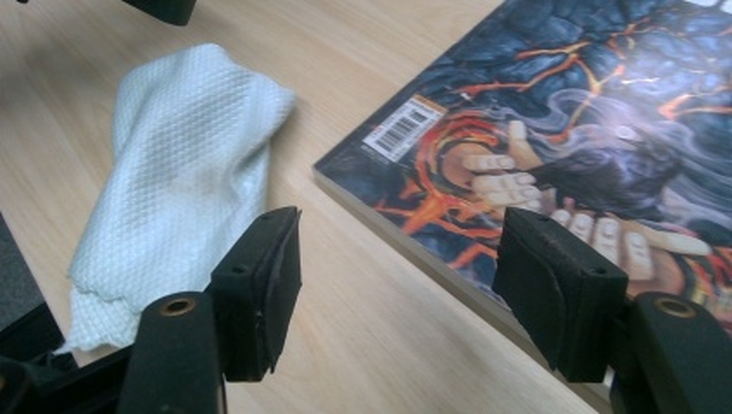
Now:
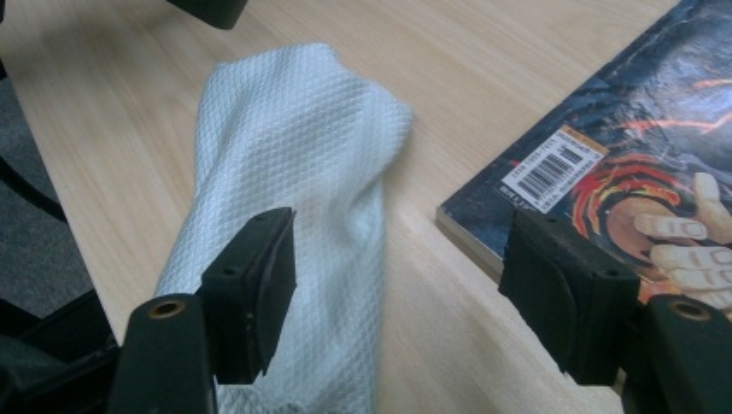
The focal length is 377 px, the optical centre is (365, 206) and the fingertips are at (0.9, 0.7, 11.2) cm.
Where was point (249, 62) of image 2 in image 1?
[153, 64]
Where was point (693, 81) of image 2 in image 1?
[516, 53]
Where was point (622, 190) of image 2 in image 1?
[455, 139]
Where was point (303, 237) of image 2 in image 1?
[203, 201]
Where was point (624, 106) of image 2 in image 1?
[462, 75]
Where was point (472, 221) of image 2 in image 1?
[337, 174]
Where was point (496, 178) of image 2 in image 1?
[359, 139]
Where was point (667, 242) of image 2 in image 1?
[485, 173]
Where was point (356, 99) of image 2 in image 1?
[243, 87]
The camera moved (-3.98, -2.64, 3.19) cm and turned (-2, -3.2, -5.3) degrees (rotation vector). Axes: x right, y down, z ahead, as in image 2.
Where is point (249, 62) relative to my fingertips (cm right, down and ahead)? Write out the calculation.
Match in image 1: (153, 64)
Lens distortion: small
Corrected for the turn = (153, 64) rotated by (2, 3.2, 5.3) degrees = (191, 35)
Disparity in x = 191 - 249 = -58 px
Pixels from centre = 191 - 365 = -174 px
Depth = (focal length · move right - pixels from centre · move ahead) / disparity = (377 · (-3.98) - (-174) · 3.19) / (-58) = (-1500.46 - (-555.06)) / (-58) = -945.4 / (-58) = 16.3 cm
Right of the camera = (x - centre x) · depth / focal length = (249 - 365) · 16.3 / 377 = -5.0 cm
Down from the camera = (y - centre y) · depth / focal length = (62 - 206) · 16.3 / 377 = -6.2 cm
From the fingertips = (right, down, depth) - fingertips = (-5.0, -6.2, 16.3) - (0.9, 0.7, 11.2) = (-5.9, -6.9, 5.1) cm
Is that point where the fingertips would close? no
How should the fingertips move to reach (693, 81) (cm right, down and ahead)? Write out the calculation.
Match in image 1: (516, 53)
Lens distortion: small
Corrected for the turn = (516, 53) rotated by (2, 3.2, 5.3) degrees = (558, 50)
Disparity in x = 558 - 693 = -135 px
Pixels from centre = 558 - 365 = 193 px
Depth = (focal length · move right - pixels from centre · move ahead) / disparity = (377 · (-3.98) - 193 · 3.19) / (-135) = (-1500.46 - 615.67) / (-135) = -2116.13 / (-135) = 15.7 cm
Right of the camera ≈ 13.8 cm
Down from the camera ≈ -5.3 cm
From the fingertips = (right, down, depth) - fingertips = (13.8, -5.3, 15.7) - (0.9, 0.7, 11.2) = (12.9, -6.0, 4.5) cm
Is that point where the fingertips would close? no
